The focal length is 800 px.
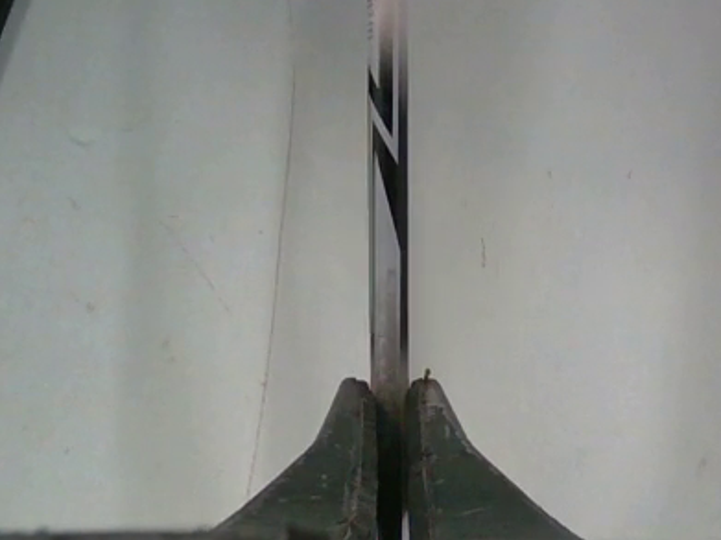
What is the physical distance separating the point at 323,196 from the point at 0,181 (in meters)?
0.10

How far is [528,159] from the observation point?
0.897 feet

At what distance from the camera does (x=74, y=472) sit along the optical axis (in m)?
0.23

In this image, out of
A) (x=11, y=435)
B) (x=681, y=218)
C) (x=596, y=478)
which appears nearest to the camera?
(x=11, y=435)

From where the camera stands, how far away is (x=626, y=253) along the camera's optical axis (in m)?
0.27

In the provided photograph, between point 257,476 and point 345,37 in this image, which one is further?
point 345,37

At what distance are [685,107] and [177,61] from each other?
0.18 metres

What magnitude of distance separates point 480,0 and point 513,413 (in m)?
0.14

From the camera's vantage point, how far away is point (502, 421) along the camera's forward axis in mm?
255

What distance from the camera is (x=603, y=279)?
0.887 feet

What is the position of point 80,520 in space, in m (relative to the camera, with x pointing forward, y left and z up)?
(0.228, 0.080, -0.072)

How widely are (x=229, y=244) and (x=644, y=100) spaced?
0.16m

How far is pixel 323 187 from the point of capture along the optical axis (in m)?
0.26

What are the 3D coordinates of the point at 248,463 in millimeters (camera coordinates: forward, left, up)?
(239, 34, -58)

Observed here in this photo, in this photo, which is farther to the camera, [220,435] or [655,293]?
[655,293]

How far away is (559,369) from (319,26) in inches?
5.48

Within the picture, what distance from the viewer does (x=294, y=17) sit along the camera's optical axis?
267mm

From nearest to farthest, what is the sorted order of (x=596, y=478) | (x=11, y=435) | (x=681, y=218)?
(x=11, y=435) < (x=596, y=478) < (x=681, y=218)

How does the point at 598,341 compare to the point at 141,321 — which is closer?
the point at 141,321

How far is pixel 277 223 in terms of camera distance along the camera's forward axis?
254 millimetres

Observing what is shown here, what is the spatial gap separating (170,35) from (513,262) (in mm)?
133

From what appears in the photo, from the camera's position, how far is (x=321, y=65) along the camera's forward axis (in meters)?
0.27

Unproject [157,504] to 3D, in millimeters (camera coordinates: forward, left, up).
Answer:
(232, 59, -69)
